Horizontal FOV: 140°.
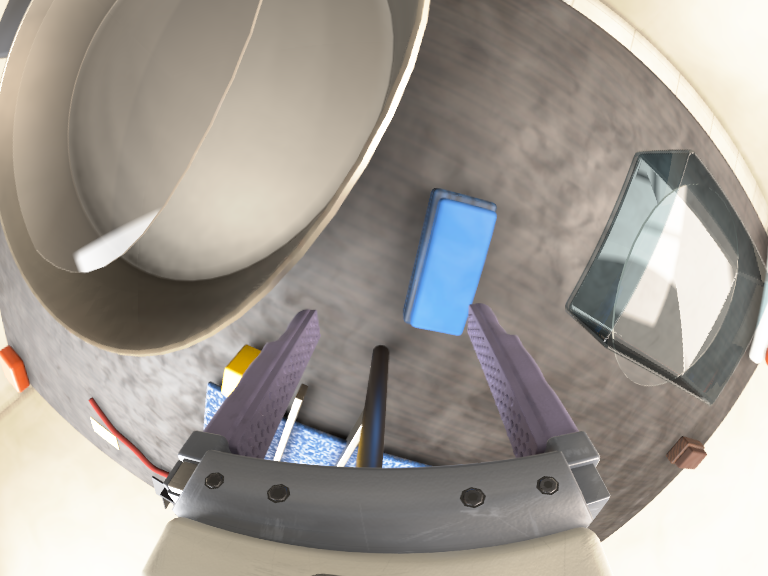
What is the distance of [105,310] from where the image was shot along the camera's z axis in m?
0.200

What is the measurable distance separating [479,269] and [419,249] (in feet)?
0.162

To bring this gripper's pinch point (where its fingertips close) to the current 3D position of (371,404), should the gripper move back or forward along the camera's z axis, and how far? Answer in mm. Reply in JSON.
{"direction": "forward", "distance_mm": 40}

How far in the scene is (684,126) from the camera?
0.194 meters

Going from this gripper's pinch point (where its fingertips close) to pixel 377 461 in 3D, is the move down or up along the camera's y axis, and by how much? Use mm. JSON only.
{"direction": "down", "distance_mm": 81}

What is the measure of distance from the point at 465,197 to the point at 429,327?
100mm

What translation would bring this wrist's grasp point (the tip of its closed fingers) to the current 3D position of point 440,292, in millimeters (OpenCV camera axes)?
(36, -15, 56)

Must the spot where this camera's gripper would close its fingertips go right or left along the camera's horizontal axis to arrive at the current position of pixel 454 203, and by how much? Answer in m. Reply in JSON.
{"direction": "right", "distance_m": 0.043}

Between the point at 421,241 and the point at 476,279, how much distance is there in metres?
0.051

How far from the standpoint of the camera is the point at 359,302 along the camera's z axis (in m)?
0.275

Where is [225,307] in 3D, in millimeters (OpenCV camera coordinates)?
(-97, 12, 175)

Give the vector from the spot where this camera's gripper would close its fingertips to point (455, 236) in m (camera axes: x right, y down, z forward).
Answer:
(0.044, -0.053, 0.042)

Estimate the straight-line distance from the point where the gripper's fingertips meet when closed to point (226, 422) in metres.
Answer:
0.104

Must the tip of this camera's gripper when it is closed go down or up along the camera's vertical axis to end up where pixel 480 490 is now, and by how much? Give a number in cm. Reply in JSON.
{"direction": "down", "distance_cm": 2.0}

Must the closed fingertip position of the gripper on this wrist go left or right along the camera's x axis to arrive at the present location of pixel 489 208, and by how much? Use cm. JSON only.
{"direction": "right", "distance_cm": 7.3}

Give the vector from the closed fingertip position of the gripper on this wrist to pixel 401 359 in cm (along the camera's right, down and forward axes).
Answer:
(1.2, 5.0, 12.5)

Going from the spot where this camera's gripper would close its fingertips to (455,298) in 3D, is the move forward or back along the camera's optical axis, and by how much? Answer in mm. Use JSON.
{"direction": "forward", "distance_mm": 57}

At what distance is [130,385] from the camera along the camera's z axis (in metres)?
0.335

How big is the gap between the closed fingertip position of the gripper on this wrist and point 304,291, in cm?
13.2

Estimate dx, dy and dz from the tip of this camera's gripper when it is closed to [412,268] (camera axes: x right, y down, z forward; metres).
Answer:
(0.019, -0.034, 0.095)
